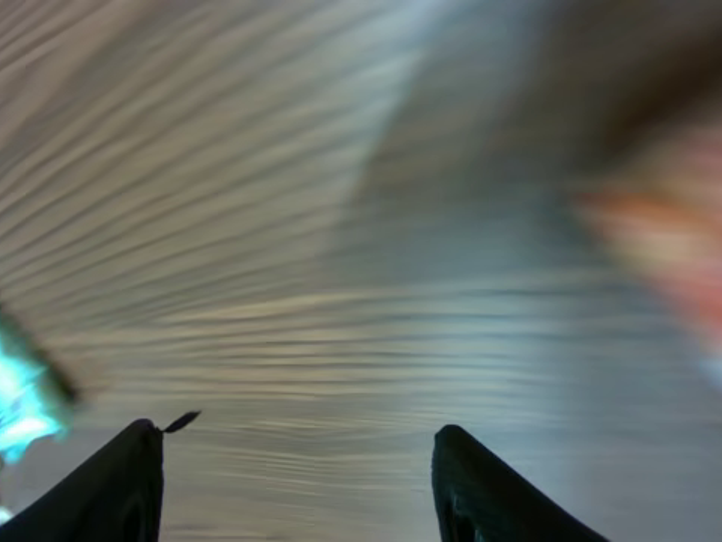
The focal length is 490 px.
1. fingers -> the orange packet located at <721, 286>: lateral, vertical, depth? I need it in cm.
10.4 right, 1.6 up and 3.8 forward
